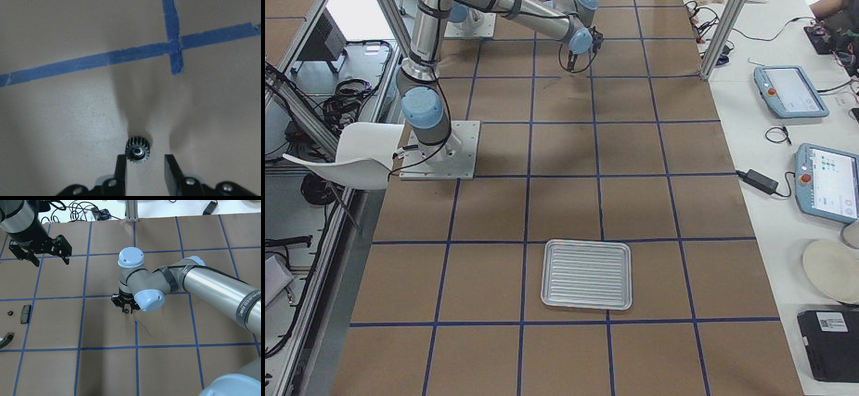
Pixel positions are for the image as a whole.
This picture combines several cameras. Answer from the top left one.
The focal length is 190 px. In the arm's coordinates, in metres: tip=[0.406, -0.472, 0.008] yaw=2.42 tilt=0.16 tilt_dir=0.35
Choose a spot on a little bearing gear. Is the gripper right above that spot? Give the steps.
Little bearing gear: at (137, 148)
Going straight down, the gripper lands at: (145, 162)
Gap right in the image: about -0.006 m
Gap up in the image: about 0.012 m
Image right, in the arm's axes = (cos(yaw), sin(yaw)) = (cos(2.42), sin(2.42)) = (-0.751, 0.661)
Image up, in the arm's axes = (-sin(yaw), cos(yaw)) = (-0.661, -0.751)
Move = gap right * image right + gap up * image up = -0.006 * (-0.751, 0.661) + 0.012 * (-0.661, -0.751) = (-0.003, -0.013) m
Goal = tip + move = (0.406, -0.472) + (-0.003, -0.013) = (0.403, -0.485) m
Distance to move = sqrt((-0.003)^2 + (-0.013)^2) = 0.013 m
Lined up (within 0.02 m)? 0.013 < 0.02, so yes
